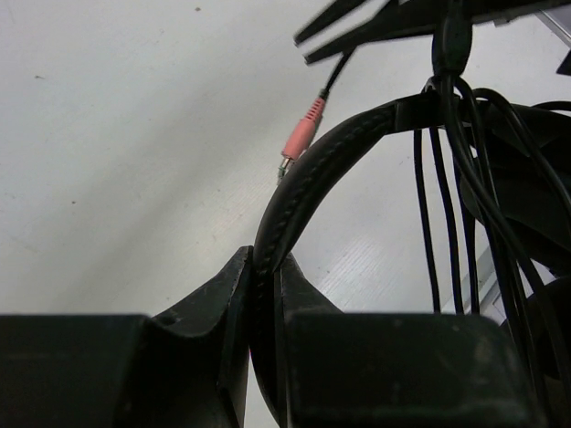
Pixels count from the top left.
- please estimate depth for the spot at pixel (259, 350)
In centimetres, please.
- Approx. 11.5 centimeters
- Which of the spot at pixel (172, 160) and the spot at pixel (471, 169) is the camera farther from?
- The spot at pixel (172, 160)
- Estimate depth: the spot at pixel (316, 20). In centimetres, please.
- Approx. 15.4 centimeters
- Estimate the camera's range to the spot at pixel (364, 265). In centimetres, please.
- Approx. 43.2 centimeters
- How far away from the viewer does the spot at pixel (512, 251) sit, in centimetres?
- Approx. 12.4 centimeters
